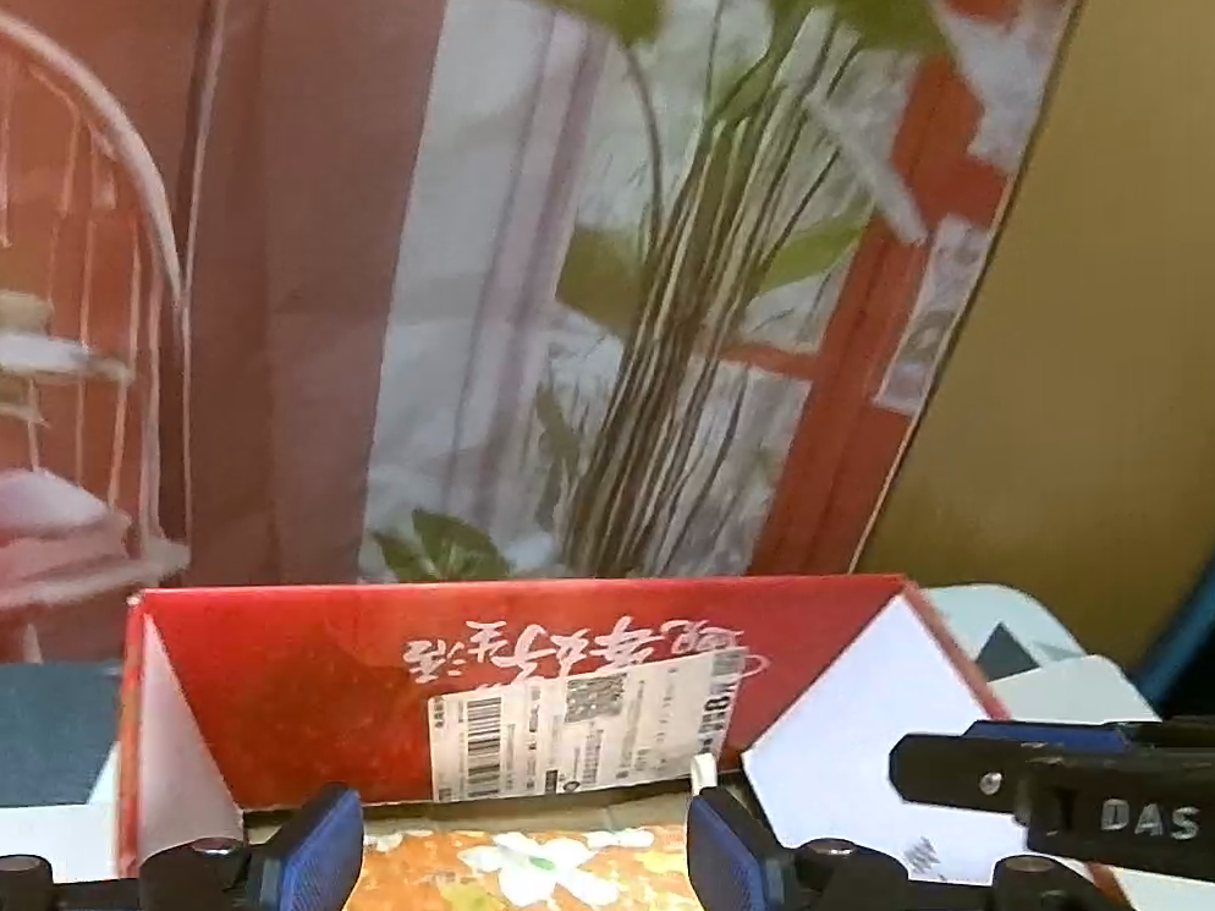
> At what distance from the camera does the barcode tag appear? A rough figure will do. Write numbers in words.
Thirty-seven centimetres
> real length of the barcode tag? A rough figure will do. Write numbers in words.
Thirteen centimetres
